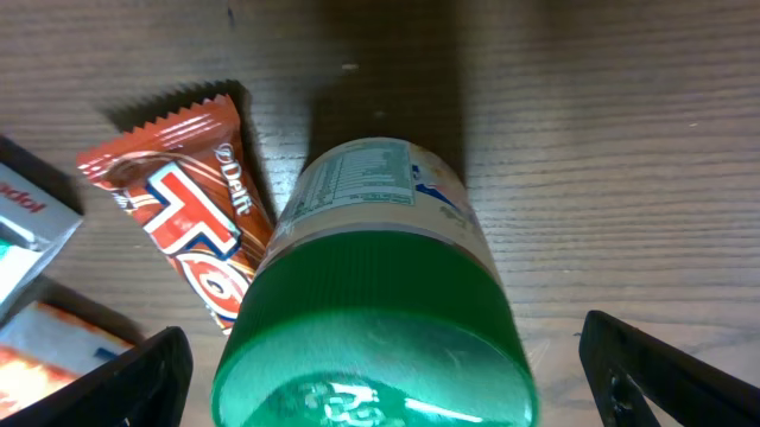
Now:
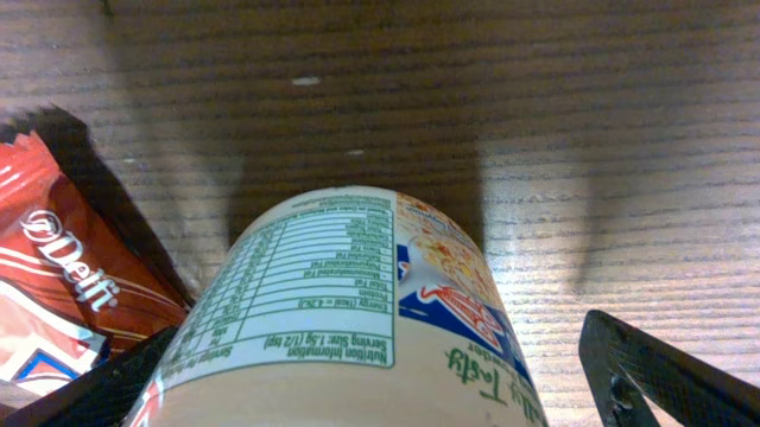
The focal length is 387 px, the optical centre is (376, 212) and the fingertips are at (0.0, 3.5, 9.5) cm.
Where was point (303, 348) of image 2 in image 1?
[370, 198]
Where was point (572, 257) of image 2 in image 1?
[523, 191]
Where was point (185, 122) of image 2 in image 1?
[280, 92]
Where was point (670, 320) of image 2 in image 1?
[596, 242]
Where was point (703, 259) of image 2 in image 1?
[615, 194]
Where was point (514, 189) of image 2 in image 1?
[483, 141]
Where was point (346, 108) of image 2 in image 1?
[374, 84]
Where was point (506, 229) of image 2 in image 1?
[477, 169]
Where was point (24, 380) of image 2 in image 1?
[187, 251]
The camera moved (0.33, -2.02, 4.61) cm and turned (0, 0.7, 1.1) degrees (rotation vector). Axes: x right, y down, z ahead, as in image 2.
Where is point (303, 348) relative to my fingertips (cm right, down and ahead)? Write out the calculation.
Same point in image 1: (370, 198)
Lens distortion: small
Corrected for the turn = (370, 198) rotated by (0, -0.7, -1.1) degrees = (365, 198)
Parallax in y = 198 - 348 = -150 px
Pixels from centre = 198 - 212 = -14 px
Depth = (focal length * move down - pixels from centre * move ahead) / parallax = (387 * (-2.02) - (-14) * 4.61) / (-150) = (-781.74 - (-64.54)) / (-150) = -717.2 / (-150) = 4.8 cm
Right of the camera = (x - centre x) * depth / focal length = (303 - 376) * 4.8 / 387 = -0.9 cm
Down from the camera = (y - centre y) * depth / focal length = (348 - 212) * 4.8 / 387 = 1.7 cm
Offset = (right, down, depth) - fingertips = (-0.9, 1.7, 4.8) - (0.0, 3.5, 9.5) = (-0.9, -1.8, -4.7) cm
Between the fingers? no
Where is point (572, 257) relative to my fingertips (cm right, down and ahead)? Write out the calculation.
Same point in image 1: (523, 191)
Lens distortion: small
Corrected for the turn = (523, 191) rotated by (0, -0.7, -1.1) degrees = (517, 188)
Parallax in y = 188 - 257 = -69 px
Pixels from centre = 188 - 212 = -24 px
Depth = (focal length * move down - pixels from centre * move ahead) / parallax = (387 * (-2.02) - (-24) * 4.61) / (-69) = (-781.74 - (-110.64)) / (-69) = -671.1 / (-69) = 9.7 cm
Right of the camera = (x - centre x) * depth / focal length = (572 - 376) * 9.7 / 387 = 4.9 cm
Down from the camera = (y - centre y) * depth / focal length = (257 - 212) * 9.7 / 387 = 1.1 cm
Offset = (right, down, depth) - fingertips = (4.9, 1.1, 9.7) - (0.0, 3.5, 9.5) = (4.9, -2.4, 0.2) cm
Between the fingers? no
